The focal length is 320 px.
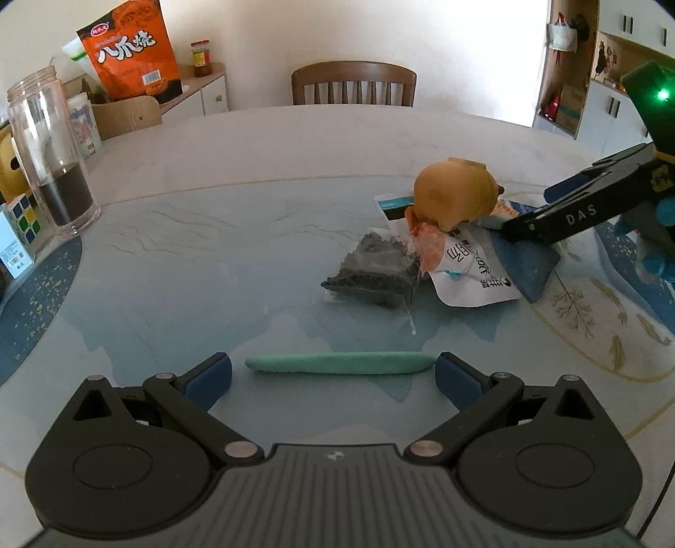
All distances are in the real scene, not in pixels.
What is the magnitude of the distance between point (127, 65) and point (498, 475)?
0.75m

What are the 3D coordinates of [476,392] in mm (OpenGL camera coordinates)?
(50, -39, -98)

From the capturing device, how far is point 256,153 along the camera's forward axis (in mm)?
347

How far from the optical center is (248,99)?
3.257 feet

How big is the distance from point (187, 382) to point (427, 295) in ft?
0.47

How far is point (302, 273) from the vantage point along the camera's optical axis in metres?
0.20

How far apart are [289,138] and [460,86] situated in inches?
39.64

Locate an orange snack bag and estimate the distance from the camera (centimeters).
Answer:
(131,51), 39.9 centimeters

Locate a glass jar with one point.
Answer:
(51,156)

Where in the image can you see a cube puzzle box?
[19, 228]

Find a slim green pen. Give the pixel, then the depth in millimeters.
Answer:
(342, 363), 149 millimeters

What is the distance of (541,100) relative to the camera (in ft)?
6.89

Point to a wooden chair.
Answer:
(354,72)

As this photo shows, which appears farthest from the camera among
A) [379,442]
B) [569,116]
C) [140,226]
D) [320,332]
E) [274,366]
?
[569,116]

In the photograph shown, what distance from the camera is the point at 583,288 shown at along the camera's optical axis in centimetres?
19.3

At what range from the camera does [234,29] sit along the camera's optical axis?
0.79 meters

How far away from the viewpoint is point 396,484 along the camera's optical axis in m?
0.05

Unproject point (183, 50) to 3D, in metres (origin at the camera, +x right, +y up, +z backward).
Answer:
(-0.532, 0.817, -0.802)

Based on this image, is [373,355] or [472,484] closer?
[472,484]

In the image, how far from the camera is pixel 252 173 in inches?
12.08

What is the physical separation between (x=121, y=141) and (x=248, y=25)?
711mm

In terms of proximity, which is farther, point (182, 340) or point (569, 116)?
point (569, 116)
